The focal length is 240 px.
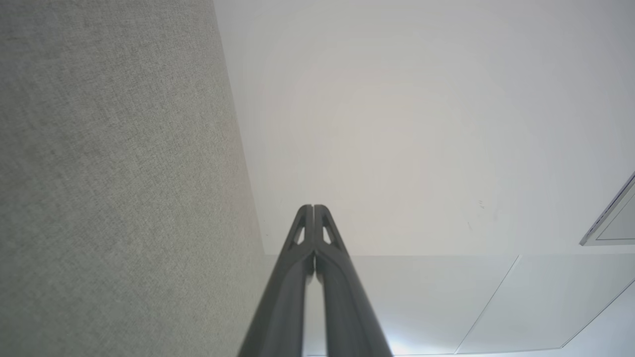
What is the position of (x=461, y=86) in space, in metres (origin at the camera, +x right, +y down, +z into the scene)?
(0.301, -0.177, 0.496)

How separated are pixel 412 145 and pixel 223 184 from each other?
0.433m

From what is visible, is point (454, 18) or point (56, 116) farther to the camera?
point (454, 18)

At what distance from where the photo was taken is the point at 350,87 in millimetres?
535

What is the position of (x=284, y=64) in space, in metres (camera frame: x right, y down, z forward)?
(-0.066, -0.233, 0.526)

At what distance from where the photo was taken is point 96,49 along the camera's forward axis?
0.143 m

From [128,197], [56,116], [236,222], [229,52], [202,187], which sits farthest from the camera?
[229,52]

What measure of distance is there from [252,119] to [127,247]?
1.512 feet

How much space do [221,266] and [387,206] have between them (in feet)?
1.568

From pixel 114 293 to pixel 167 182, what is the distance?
90 millimetres

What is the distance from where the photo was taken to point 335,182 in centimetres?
65.6

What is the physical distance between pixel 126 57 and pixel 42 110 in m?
0.071

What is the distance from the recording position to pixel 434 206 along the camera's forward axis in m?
0.644

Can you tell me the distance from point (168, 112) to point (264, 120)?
387mm

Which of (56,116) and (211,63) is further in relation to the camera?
(211,63)

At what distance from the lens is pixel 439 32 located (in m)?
0.454

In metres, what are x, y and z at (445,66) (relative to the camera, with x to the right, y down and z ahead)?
(0.261, -0.212, 0.480)

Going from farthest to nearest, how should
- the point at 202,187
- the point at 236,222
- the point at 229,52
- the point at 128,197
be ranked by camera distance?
the point at 229,52
the point at 236,222
the point at 202,187
the point at 128,197

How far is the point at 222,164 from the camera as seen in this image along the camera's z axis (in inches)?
12.65

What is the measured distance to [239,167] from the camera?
0.383m

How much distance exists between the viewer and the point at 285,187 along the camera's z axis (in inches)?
27.15

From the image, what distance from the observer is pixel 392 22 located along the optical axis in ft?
1.500

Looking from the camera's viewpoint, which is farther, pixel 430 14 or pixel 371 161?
pixel 371 161
